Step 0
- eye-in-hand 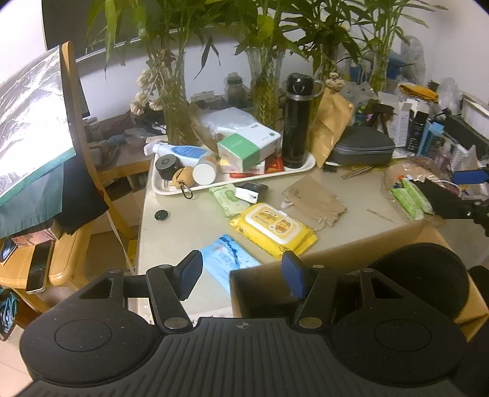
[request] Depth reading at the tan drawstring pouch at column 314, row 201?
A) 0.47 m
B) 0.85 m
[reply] A)
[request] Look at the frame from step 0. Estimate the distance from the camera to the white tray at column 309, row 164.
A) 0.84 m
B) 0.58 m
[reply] B)
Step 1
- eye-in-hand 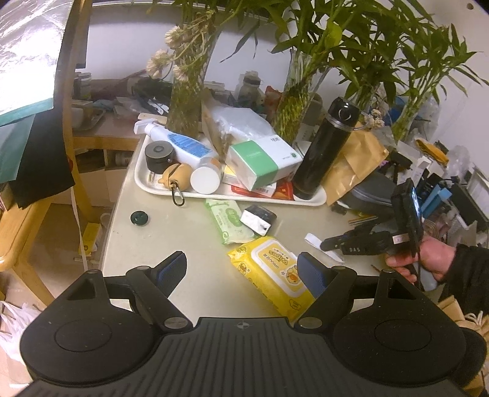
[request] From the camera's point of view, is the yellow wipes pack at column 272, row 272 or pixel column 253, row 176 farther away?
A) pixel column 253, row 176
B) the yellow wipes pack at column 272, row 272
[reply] A)
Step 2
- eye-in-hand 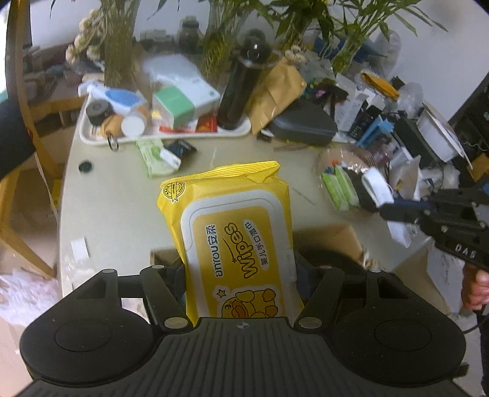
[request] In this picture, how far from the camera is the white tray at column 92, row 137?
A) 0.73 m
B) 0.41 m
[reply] B)
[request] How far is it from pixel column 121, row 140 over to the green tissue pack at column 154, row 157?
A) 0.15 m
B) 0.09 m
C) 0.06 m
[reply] B)
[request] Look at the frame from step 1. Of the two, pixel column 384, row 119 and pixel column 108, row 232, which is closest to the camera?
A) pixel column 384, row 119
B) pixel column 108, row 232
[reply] B)
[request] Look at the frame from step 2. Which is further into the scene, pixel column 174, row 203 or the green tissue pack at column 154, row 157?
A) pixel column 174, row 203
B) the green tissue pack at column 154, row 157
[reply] B)
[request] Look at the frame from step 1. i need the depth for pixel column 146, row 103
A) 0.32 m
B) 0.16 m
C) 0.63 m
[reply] C)
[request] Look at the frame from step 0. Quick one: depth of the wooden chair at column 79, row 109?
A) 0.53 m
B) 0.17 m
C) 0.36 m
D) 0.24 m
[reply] A)
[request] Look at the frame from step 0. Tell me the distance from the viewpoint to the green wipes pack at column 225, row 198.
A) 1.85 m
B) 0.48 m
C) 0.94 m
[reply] B)
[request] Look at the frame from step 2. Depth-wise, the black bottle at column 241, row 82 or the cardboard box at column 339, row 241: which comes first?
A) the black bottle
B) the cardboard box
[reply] B)
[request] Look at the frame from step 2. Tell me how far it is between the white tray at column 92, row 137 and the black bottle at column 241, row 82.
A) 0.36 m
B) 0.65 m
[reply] A)
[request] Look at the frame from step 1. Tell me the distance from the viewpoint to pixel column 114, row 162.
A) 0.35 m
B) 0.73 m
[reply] B)
